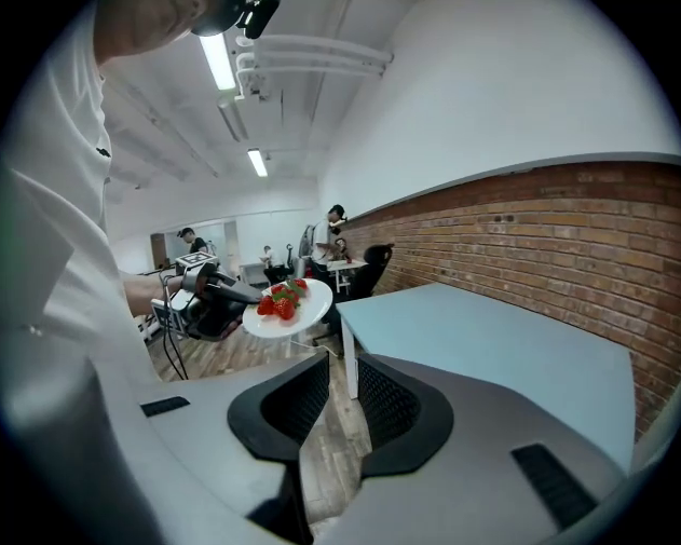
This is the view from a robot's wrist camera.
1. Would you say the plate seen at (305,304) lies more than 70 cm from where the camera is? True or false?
False
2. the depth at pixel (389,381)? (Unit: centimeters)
7.3 cm
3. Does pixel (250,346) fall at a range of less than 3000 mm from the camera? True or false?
True
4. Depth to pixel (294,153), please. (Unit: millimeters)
3001 mm
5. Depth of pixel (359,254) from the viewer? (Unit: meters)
2.481 m
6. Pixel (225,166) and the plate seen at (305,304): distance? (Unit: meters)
4.813 m
